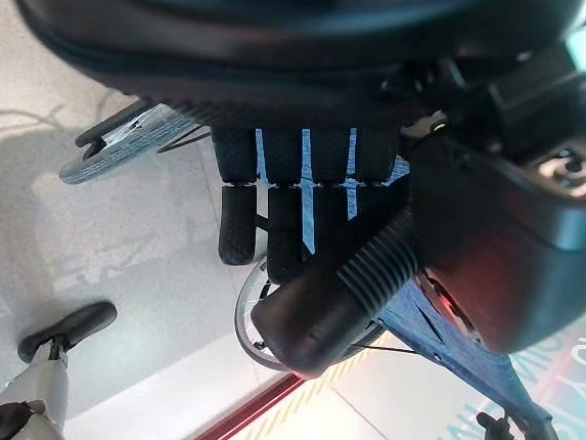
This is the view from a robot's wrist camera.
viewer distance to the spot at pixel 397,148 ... 95 millimeters
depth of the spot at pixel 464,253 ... 69 millimeters
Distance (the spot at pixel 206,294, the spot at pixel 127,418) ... 361 millimeters
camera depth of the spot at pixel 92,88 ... 634 millimeters
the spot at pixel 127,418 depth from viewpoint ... 790 millimeters
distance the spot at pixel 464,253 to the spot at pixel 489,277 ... 7 millimeters
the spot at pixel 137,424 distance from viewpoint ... 808 millimeters
